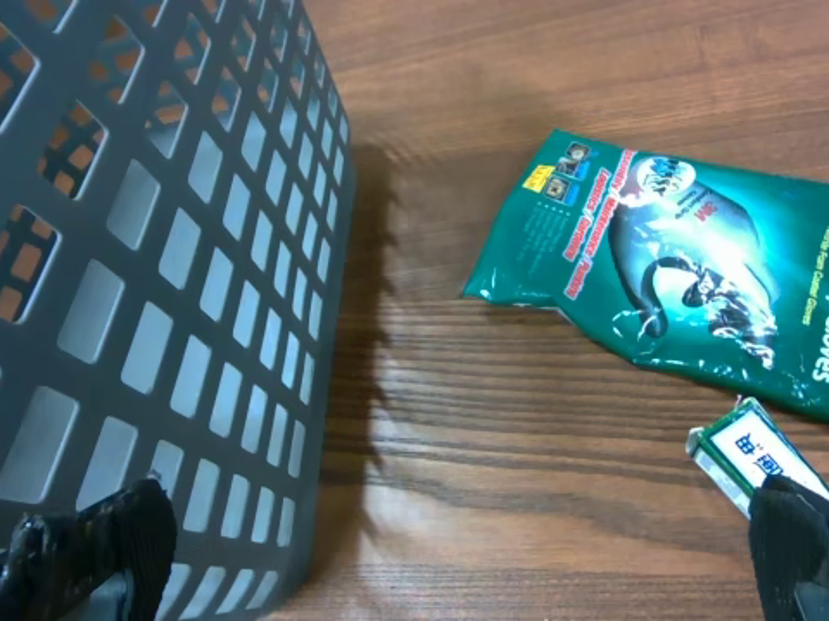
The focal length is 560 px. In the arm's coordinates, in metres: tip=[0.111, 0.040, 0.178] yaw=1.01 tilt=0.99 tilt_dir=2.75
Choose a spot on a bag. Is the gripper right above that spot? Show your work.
Bag: at (814, 294)
Going straight down, the gripper lands at: (565, 584)
Offset right in the picture ≈ 0.133 m
Offset up in the picture ≈ 0.126 m
Picture right, in the arm's axes = (cos(yaw), sin(yaw)) = (cos(1.01), sin(1.01)) = (0.532, 0.847)
Picture up, in the arm's axes = (-sin(yaw), cos(yaw)) = (-0.847, 0.532)
Move = offset right · picture right + offset up · picture up = 0.133 · (0.532, 0.847) + 0.126 · (-0.847, 0.532) = (-0.036, 0.180) m
Target = tip + move = (0.111, 0.040) + (-0.036, 0.180) = (0.075, 0.220) m
Length of the move = √((-0.036)² + 0.180²) = 0.184 m
Lined up (within 0.02 m)? 0.184 ≥ 0.02, so no
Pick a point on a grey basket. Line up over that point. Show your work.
Grey basket: at (135, 175)
Going straight down, the gripper lands at: (565, 584)
Offset right in the picture ≈ -0.101 m
Offset up in the picture ≈ 0.098 m
Picture right, in the arm's axes = (cos(yaw), sin(yaw)) = (cos(1.01), sin(1.01)) = (0.532, 0.847)
Picture up, in the arm's axes = (-sin(yaw), cos(yaw)) = (-0.847, 0.532)
Move = offset right · picture right + offset up · picture up = -0.101 · (0.532, 0.847) + 0.098 · (-0.847, 0.532) = (-0.137, -0.033) m
Target = tip + move = (0.111, 0.040) + (-0.137, -0.033) = (-0.026, 0.007) m
Length of the move = √((-0.137)² + (-0.033)²) = 0.141 m
Lined up before moving (within 0.02 m)? 0.141 ≥ 0.02, so no
